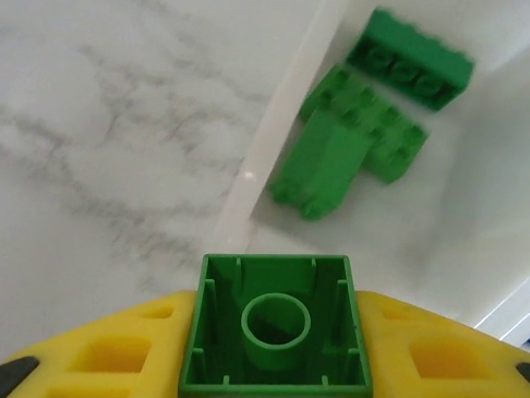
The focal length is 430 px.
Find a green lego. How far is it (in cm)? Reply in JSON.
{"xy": [410, 61], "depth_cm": 23.2}
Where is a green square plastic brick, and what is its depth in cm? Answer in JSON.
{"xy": [275, 366], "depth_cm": 8.6}
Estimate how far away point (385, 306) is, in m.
0.084
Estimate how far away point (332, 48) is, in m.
0.254
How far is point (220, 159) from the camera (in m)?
0.224
